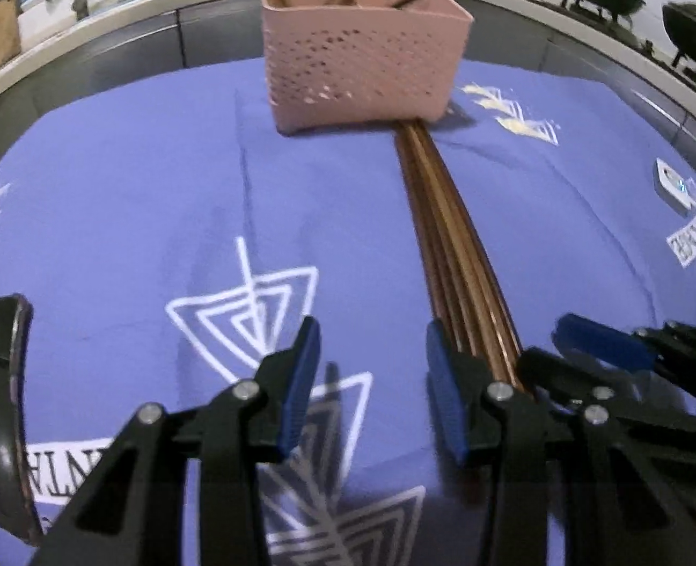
Prompt: Estimate the distance between the camera and pixel (187, 247).
Response: 176mm.

Prompt: Which is farther out, pixel (401, 71) or pixel (528, 261)?
Response: Pixel (401, 71).

Prompt: how far away is pixel (438, 220) from the camera in this shot
Response: 193mm.

Prompt: Which is closer to the camera if you compare pixel (401, 43) and pixel (367, 381)?
Response: Pixel (367, 381).

Prompt: Please report the distance between the lens and pixel (206, 29).
Response: 502mm.

